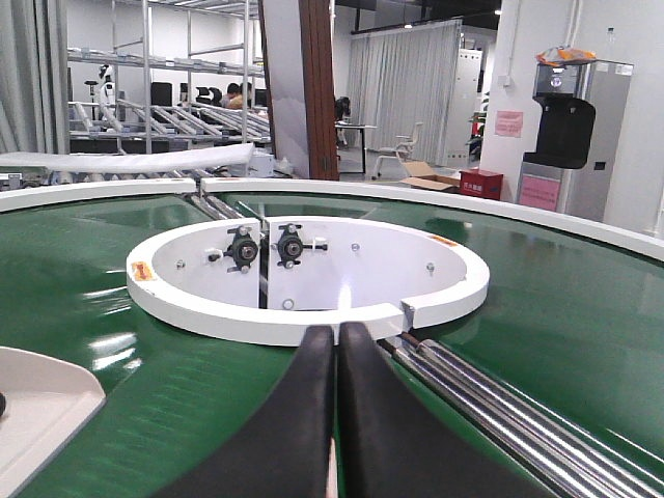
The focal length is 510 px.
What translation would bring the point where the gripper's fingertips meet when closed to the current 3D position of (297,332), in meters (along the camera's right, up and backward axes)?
(-0.045, -0.100, -0.538)

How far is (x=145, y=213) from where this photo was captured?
1.315 m

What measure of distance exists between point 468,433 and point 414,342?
19.5cm

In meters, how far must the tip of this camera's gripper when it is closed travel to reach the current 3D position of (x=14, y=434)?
0.484

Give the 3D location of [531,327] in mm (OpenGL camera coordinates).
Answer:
(306, -147, -789)

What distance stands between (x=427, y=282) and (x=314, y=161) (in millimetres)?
1174

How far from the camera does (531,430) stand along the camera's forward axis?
1.761 feet

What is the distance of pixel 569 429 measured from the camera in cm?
54.4

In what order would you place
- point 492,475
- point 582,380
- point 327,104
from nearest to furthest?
point 492,475 < point 582,380 < point 327,104

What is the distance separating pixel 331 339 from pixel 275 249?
1073 mm

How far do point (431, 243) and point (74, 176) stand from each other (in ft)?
5.030

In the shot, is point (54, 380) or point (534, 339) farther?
point (534, 339)

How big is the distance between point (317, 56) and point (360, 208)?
80.2 centimetres

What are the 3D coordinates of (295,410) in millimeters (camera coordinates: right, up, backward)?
(-6, -31, -88)

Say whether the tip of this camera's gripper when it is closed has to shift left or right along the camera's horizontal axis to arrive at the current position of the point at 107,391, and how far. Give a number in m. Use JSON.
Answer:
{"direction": "left", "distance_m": 0.241}

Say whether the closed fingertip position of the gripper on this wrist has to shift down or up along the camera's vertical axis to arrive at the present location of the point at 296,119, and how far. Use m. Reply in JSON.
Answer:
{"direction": "up", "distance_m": 0.519}

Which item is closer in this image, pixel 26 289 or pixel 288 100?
pixel 26 289

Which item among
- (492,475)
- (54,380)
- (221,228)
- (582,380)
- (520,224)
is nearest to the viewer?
(492,475)

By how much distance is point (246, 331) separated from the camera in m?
0.661

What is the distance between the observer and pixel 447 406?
56.2cm

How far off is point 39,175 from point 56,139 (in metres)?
0.761

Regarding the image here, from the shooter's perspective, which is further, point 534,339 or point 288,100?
point 288,100

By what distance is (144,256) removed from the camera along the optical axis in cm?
86.2

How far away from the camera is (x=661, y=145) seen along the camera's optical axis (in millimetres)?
3239

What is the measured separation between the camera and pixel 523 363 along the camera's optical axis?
0.678 metres

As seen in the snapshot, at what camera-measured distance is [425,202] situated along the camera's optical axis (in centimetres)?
168.6

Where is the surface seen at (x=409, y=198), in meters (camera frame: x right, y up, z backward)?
(0.259, 0.110, -1.708)
